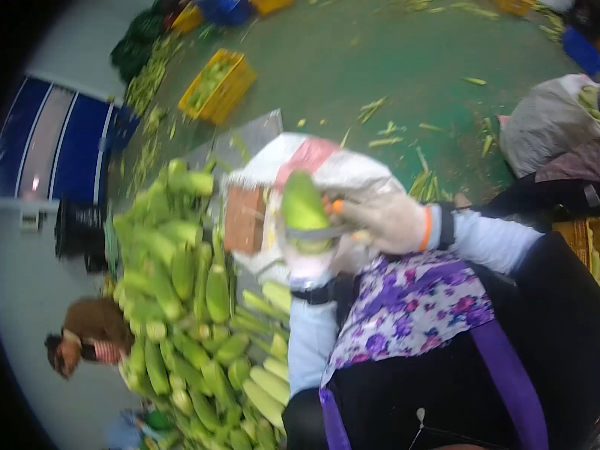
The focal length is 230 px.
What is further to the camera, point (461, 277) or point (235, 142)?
point (235, 142)

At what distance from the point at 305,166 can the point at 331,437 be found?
2.127ft

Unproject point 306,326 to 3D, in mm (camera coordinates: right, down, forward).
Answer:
(7, 174, 374)

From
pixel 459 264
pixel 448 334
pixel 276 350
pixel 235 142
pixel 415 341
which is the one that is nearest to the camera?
pixel 448 334

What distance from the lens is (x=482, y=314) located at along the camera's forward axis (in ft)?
0.516

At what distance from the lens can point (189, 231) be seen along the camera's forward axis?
2.212 feet

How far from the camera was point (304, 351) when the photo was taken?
36.4 centimetres

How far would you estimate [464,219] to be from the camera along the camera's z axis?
0.952 ft

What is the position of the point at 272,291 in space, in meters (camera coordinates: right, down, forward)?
(-0.081, 0.184, 0.623)

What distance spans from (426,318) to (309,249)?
0.737 feet

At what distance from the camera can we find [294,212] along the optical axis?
37.2 centimetres

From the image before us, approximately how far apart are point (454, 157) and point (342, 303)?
1.462 m

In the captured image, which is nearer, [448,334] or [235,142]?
[448,334]

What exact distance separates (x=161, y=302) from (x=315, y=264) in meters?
0.588

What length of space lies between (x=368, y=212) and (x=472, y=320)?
0.657ft

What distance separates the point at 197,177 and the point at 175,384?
2.460 feet

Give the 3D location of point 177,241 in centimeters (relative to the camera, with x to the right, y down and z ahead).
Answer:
(-38.6, 4.7, 64.6)

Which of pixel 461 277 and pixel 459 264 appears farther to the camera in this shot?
pixel 459 264

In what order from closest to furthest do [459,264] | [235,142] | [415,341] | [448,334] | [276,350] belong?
[448,334], [415,341], [459,264], [276,350], [235,142]

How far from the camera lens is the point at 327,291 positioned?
0.392 metres

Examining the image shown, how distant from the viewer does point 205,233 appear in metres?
0.730

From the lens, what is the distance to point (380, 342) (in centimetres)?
22.2

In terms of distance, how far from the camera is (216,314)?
0.685 m
